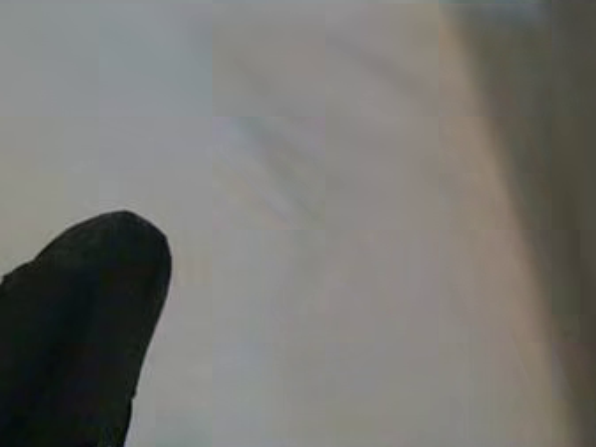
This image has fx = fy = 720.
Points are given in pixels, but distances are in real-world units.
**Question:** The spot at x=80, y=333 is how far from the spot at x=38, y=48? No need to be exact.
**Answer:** 12 inches

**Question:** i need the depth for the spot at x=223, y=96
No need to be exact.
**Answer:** 13 inches

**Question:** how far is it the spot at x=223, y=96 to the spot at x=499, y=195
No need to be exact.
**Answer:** 5 inches

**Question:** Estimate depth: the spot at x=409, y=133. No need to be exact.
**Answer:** 13 inches

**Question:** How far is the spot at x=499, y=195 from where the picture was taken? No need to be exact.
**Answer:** 13 inches

